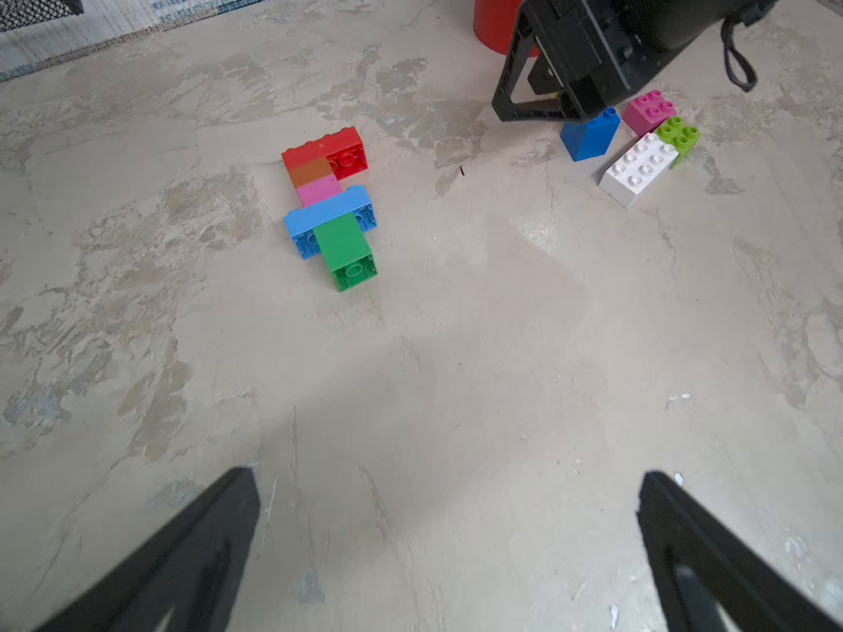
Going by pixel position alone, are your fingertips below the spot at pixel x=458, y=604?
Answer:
No
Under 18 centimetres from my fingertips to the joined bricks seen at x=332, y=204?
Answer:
No
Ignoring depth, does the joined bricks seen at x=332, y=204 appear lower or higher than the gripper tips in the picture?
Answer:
Higher
